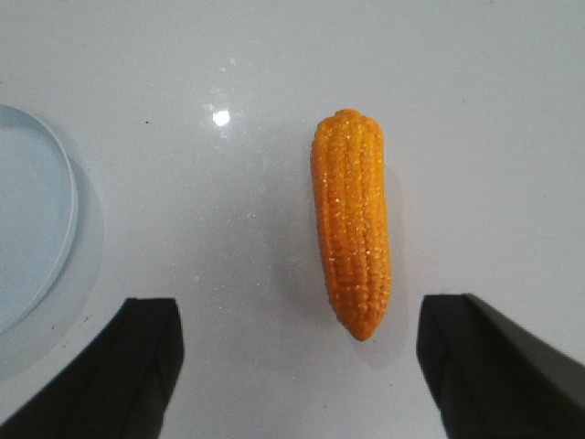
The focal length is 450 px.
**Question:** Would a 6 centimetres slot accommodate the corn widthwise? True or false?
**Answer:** True.

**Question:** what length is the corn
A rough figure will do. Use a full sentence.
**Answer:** From one end to the other, the corn is roughly 14 centimetres.

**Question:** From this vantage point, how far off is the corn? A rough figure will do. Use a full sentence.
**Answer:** The camera sees the corn at a depth of 26 centimetres.

